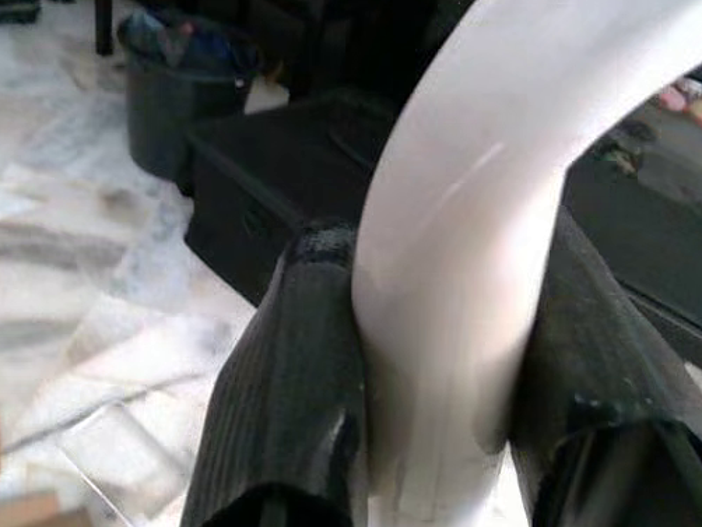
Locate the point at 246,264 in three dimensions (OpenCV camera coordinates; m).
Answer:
(-0.174, 0.001, 0.945)

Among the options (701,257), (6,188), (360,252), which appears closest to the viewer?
(360,252)

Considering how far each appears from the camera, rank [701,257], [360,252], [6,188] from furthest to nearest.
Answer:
[6,188] → [701,257] → [360,252]

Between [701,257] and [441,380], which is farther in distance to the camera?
[701,257]

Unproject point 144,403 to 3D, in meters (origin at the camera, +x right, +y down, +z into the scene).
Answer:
(-0.297, 0.201, 0.817)

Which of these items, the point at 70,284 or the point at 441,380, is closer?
the point at 441,380

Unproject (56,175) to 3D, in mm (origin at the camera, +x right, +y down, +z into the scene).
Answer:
(-568, -171, 1075)

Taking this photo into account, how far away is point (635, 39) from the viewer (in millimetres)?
70

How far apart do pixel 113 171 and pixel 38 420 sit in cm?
54.9

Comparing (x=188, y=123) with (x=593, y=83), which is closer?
(x=593, y=83)

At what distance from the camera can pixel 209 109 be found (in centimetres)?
105.0

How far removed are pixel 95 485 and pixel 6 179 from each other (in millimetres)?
617

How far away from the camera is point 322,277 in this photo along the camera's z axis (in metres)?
0.067

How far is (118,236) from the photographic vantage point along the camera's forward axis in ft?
3.313

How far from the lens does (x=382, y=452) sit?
73 millimetres

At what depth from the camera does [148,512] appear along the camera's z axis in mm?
720

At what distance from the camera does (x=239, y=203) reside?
0.889 metres

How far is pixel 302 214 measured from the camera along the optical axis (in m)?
0.833

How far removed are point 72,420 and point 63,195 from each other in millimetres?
465

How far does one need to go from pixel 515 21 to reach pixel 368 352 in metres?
0.049

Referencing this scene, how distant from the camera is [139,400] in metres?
0.818

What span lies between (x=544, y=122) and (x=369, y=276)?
0.121 ft

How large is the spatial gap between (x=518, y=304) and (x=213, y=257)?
3.196 ft
